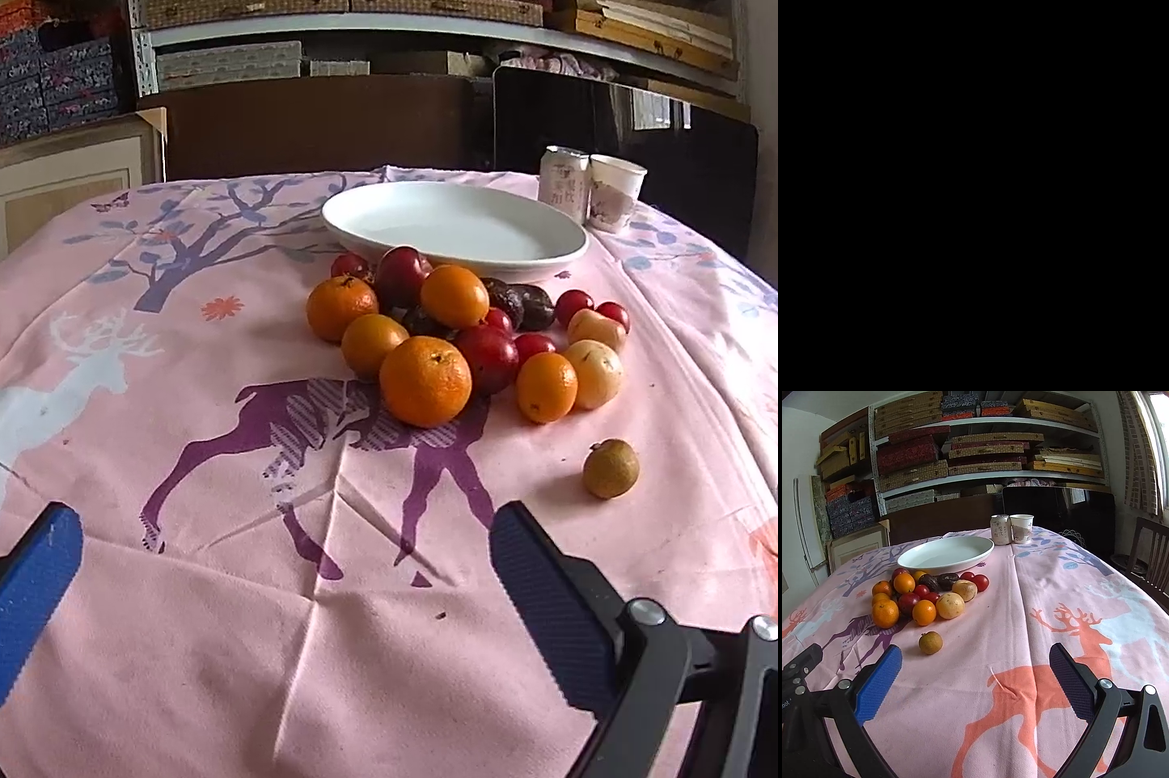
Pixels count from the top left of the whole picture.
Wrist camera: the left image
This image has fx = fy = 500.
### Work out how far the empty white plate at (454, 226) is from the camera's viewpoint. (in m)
Looks like 0.518m.

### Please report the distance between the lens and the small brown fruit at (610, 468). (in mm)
Depth: 217mm.

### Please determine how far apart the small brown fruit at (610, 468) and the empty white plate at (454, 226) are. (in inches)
roughly 14.5in

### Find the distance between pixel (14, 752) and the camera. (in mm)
It's about 97mm away.

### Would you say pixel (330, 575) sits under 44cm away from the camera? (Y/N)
Y

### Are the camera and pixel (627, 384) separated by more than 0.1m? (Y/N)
Y

